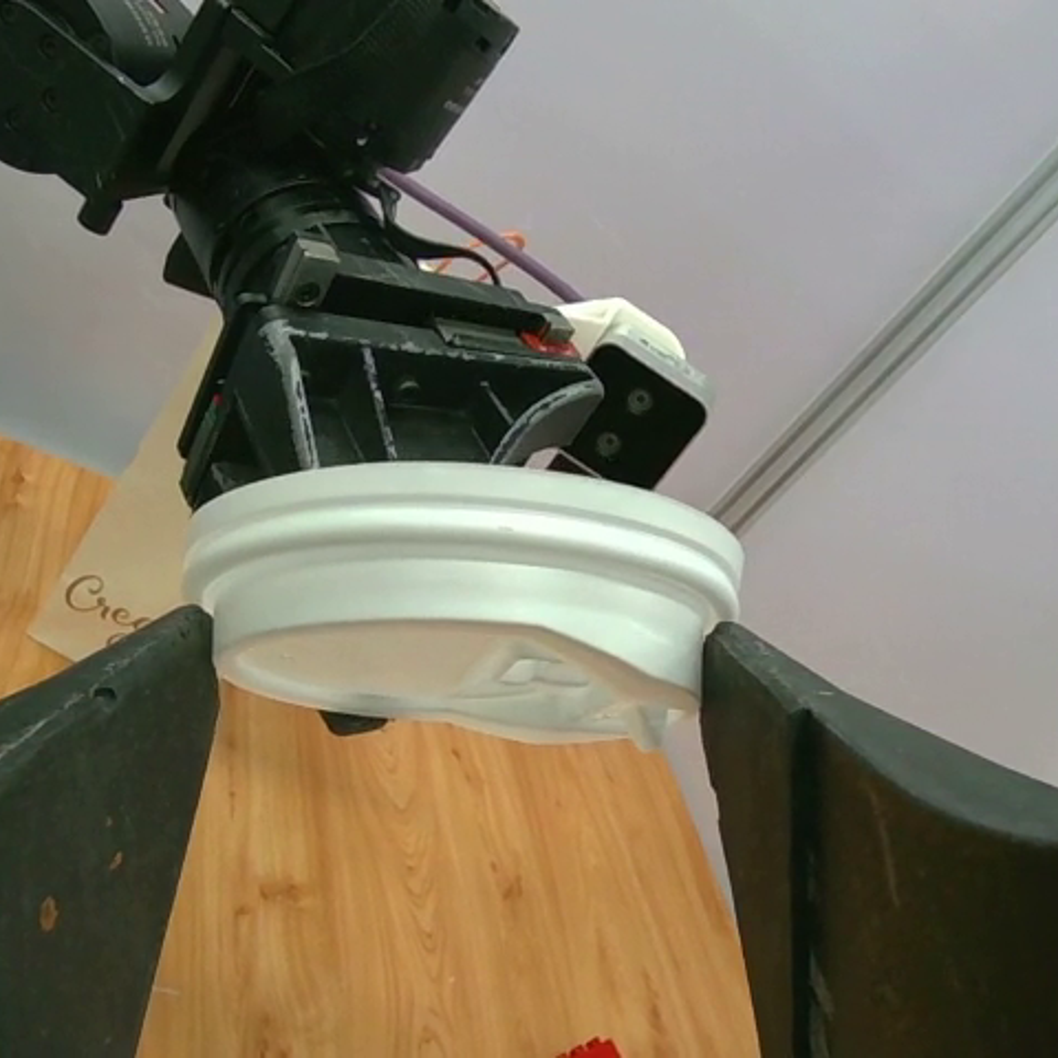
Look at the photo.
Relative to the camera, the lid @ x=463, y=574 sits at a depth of 11 cm.
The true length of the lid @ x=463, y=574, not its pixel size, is 7 cm.
